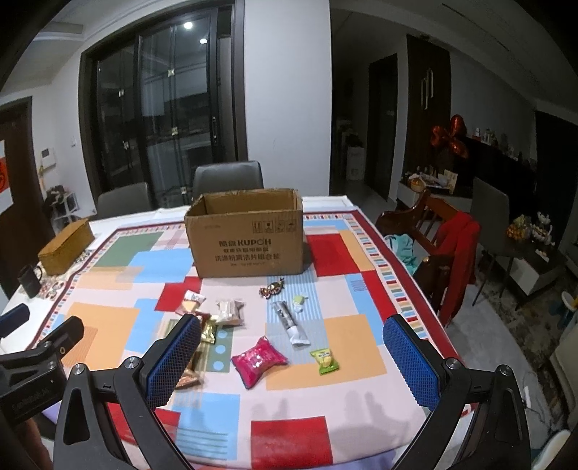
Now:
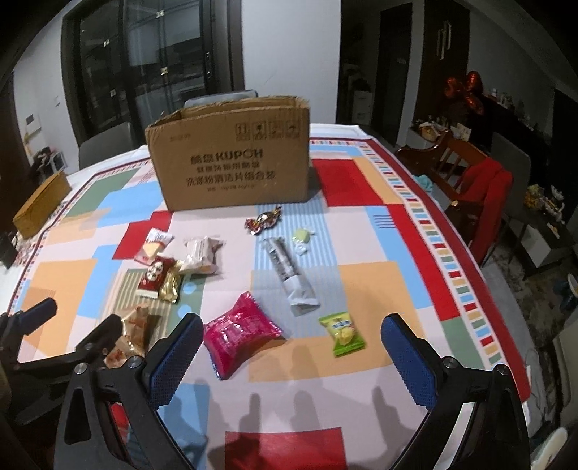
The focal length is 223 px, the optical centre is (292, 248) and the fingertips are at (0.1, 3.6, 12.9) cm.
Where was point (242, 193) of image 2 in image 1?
[256, 268]
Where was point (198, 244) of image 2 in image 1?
[228, 304]
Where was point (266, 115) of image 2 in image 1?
[273, 216]
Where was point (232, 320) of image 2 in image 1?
[255, 353]
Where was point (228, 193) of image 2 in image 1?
[245, 267]
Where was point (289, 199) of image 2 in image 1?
[289, 272]
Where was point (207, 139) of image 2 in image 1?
[232, 230]
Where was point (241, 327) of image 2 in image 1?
[261, 356]
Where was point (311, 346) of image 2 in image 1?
[305, 369]
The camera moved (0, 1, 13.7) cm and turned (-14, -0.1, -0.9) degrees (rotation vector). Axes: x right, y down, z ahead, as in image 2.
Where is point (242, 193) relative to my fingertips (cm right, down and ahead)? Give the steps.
In image 1: (256, 268)
Lens distortion: too large to triangulate
Depth by eye: about 32.1 cm
Right of the camera: about -7.5 cm
Down from the camera: about -8.3 cm
Offset = (right, down, depth) - fingertips = (-7.5, -8.3, 32.1) - (0.1, 3.6, 12.9) = (-7.6, -11.9, 19.2) cm
Would closing now pinch that exact spot? no
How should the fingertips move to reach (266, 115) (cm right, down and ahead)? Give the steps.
In image 1: (273, 216)
Lens distortion: too large to triangulate
Depth by eye: about 23.9 cm
Right of the camera: about -3.2 cm
Down from the camera: about -16.4 cm
Offset = (right, down, depth) - fingertips = (-3.2, -16.4, 23.9) - (0.1, 3.6, 12.9) = (-3.3, -20.0, 11.0) cm
Would closing now pinch that exact spot? no
